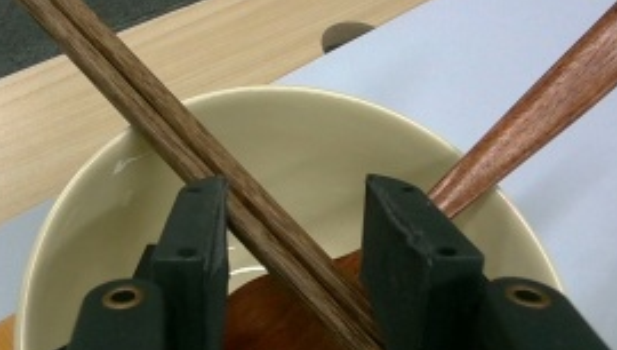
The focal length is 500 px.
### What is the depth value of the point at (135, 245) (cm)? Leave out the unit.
12.5

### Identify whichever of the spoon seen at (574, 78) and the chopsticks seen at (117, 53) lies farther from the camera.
spoon

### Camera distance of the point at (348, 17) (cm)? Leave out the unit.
31.7

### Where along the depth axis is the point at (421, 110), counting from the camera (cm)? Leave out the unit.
24.9

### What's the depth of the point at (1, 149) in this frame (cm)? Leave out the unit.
20.7

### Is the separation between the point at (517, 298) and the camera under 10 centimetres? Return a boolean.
True

